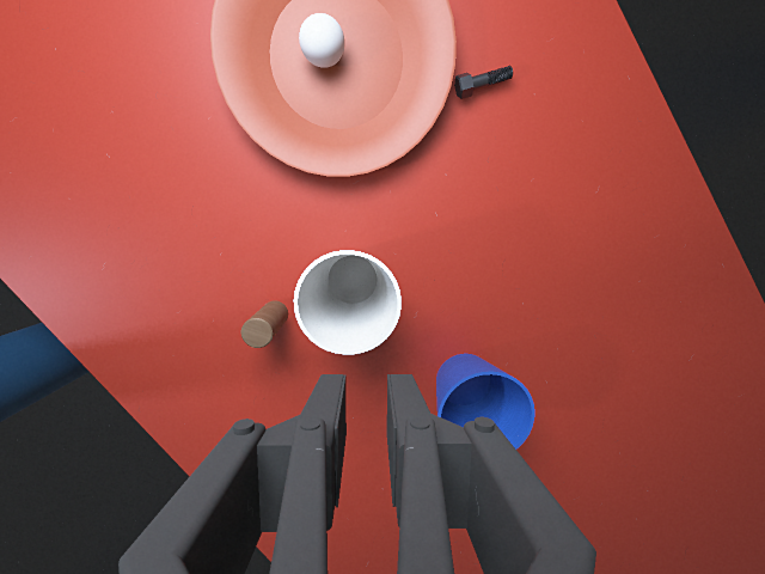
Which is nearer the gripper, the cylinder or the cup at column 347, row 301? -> The cylinder
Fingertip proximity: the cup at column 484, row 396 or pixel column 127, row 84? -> The cup at column 484, row 396
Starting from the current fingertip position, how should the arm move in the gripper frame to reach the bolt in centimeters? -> Right: 10.5 cm, up: 19.6 cm and forward: 25.1 cm
